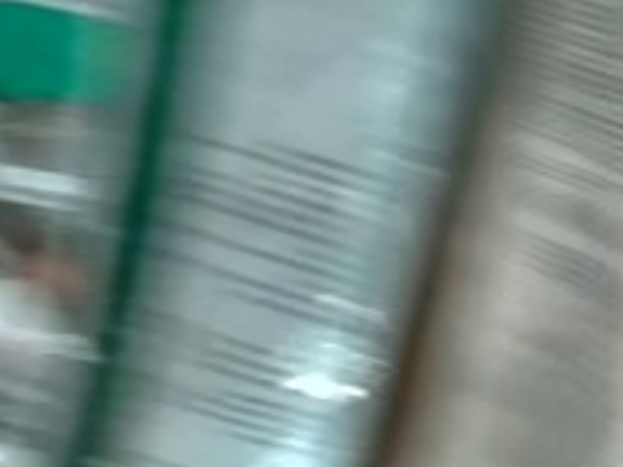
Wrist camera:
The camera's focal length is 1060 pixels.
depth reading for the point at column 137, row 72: 23.0 cm
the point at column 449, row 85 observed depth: 22.4 cm
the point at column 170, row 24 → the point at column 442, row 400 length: 10.3 cm
